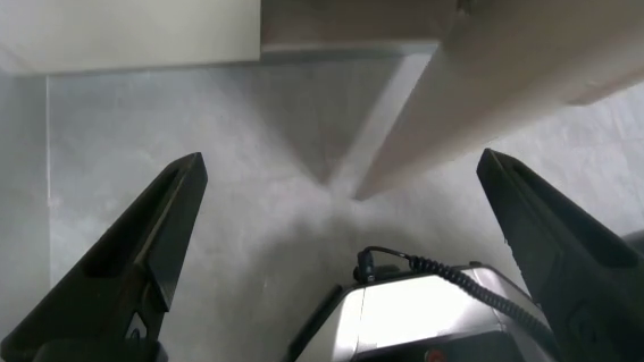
depth of the grey floor at (x=239, y=198) = 32.1 inches.
the surface at (x=641, y=185) distance from viewpoint = 38.9 inches.
the surface at (x=183, y=41) depth (from camera) = 25.4 inches.
the surface at (x=320, y=153) z distance from camera = 34.0 inches.
measured depth of the surface at (x=167, y=38) = 24.6 inches.
closer: the surface at (x=285, y=163) or the surface at (x=10, y=136) = The surface at (x=10, y=136).
